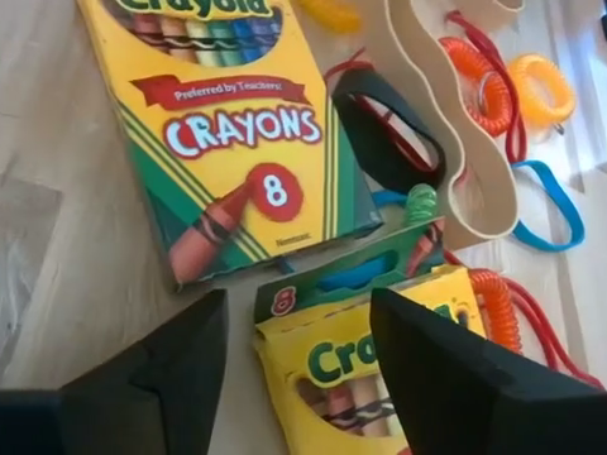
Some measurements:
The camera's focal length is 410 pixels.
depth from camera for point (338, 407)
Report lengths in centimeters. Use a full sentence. Looking through the camera, point (338, 407) is about 10.5 centimeters away.
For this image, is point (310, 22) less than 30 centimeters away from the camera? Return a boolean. true
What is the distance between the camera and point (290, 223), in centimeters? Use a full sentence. The distance from the camera to point (290, 223) is 11.6 centimeters.
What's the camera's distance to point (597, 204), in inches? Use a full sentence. Along the camera's viewing axis, point (597, 204) is 10.3 inches out.
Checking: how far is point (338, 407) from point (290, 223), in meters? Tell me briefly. Straight-line distance, point (338, 407) to point (290, 223): 0.050 meters.
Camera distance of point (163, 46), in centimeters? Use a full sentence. In this image, the depth of point (163, 46) is roughly 11.3 centimeters.
